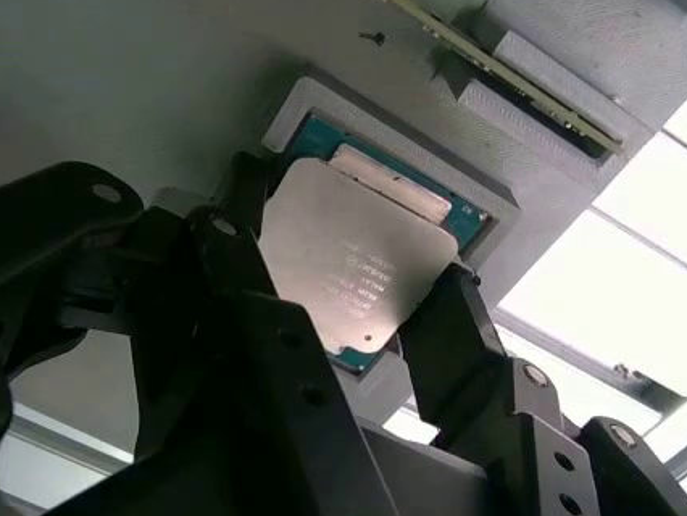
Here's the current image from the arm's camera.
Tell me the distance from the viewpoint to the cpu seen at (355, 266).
5.9 in

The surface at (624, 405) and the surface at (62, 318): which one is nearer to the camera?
the surface at (62, 318)

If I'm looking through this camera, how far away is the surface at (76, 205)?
3.9 in

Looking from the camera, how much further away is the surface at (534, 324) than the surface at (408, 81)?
1.6 in

